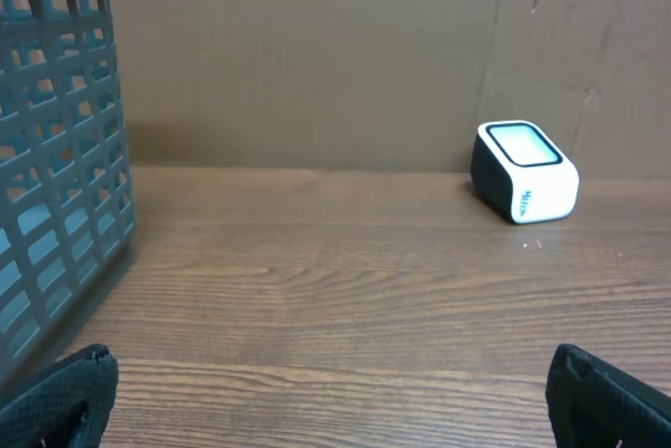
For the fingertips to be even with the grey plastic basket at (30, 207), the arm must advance 15.3 centimetres.
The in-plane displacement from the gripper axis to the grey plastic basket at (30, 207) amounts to 18.1 centimetres to the left and 2.6 centimetres down.
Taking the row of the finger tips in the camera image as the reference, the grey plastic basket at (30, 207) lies above it.
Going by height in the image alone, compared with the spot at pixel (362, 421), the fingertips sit higher.
